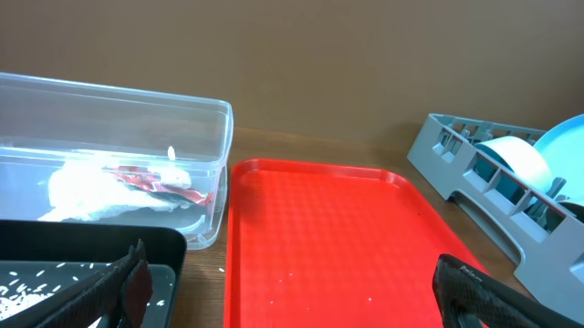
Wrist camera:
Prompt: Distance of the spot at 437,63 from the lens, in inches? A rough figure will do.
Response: approximately 23in

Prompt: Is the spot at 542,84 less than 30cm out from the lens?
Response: no

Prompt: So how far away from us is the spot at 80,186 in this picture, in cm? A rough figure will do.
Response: approximately 32cm

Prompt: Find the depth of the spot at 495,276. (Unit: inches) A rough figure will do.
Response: approximately 14in

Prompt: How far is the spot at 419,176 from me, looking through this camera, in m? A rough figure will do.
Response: approximately 0.57m

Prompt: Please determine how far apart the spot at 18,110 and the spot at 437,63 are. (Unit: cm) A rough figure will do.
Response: approximately 69cm

